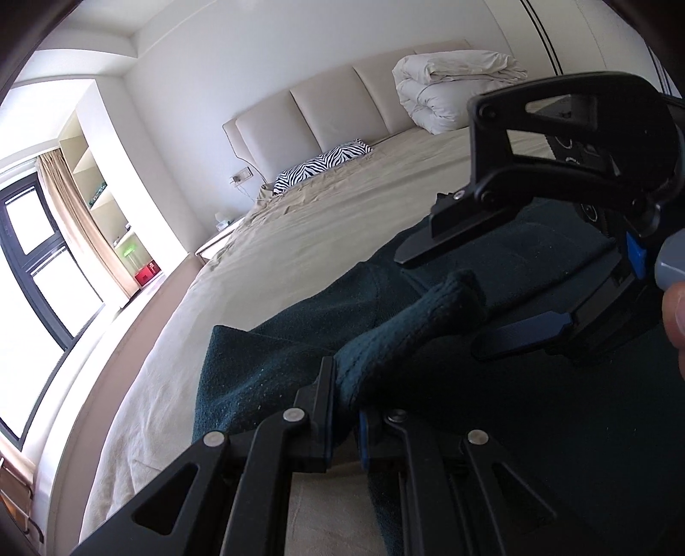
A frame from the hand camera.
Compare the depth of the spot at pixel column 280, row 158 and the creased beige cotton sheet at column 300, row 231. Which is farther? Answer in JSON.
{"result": "spot at pixel column 280, row 158"}

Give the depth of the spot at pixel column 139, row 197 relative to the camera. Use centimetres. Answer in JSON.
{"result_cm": 123.9}

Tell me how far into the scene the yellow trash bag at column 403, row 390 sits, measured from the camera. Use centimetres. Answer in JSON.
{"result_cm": null}

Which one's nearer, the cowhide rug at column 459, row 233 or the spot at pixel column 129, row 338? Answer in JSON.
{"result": null}

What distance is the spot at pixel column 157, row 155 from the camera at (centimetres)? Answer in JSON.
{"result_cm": 134.9}

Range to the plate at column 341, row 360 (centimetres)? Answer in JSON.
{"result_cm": null}

